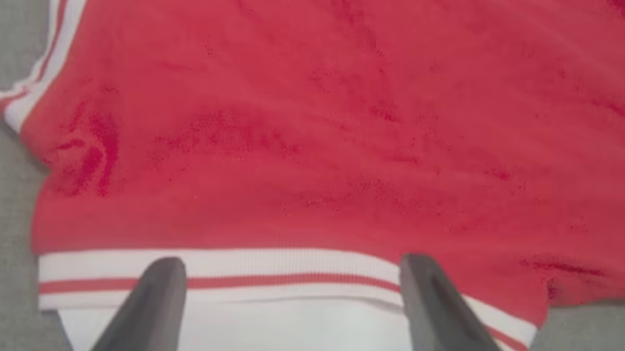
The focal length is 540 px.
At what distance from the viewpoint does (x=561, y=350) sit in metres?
0.191

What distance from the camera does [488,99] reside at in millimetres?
227

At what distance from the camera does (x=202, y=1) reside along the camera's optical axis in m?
0.216

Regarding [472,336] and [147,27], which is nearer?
[472,336]

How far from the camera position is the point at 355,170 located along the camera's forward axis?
0.186 metres

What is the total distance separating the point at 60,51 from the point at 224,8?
0.063 metres

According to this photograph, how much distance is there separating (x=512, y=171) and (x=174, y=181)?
12.7cm

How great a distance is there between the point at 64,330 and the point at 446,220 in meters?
0.128

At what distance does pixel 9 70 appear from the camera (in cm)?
18.8

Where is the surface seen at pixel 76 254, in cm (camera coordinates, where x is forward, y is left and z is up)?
(15.3, 6.7, -2.3)

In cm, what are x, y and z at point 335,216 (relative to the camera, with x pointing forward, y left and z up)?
(17.7, -0.8, -1.4)

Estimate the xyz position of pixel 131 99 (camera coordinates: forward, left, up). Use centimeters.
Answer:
(17.7, 5.8, 2.4)

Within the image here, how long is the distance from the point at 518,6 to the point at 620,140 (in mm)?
78

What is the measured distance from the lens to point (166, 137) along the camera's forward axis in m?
0.174

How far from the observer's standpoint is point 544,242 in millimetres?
197

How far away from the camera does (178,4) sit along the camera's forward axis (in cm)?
21.1

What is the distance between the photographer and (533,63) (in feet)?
0.803

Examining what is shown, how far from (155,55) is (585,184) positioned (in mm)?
171

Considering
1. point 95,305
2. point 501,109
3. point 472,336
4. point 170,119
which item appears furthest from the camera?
point 501,109

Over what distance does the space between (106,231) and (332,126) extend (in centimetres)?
8.3

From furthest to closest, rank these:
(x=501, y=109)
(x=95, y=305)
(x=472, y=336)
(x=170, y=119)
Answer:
(x=501, y=109)
(x=170, y=119)
(x=95, y=305)
(x=472, y=336)

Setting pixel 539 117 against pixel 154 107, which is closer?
pixel 154 107

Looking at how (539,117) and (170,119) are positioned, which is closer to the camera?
(170,119)
